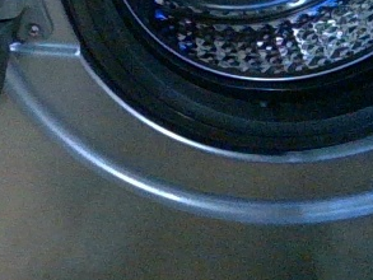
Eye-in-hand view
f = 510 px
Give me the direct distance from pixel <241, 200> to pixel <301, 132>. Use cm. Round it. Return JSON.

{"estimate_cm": 9}

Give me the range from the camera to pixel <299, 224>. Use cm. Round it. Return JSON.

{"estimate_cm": 55}

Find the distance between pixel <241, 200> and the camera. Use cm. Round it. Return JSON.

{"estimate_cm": 54}

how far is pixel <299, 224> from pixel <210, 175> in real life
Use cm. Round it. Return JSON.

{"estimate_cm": 11}

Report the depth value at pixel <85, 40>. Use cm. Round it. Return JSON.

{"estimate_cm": 42}

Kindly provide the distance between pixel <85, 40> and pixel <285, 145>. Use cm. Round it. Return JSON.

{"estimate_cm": 22}

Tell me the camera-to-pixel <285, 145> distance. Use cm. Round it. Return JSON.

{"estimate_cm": 51}

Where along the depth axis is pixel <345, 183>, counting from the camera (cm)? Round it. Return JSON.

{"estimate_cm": 52}

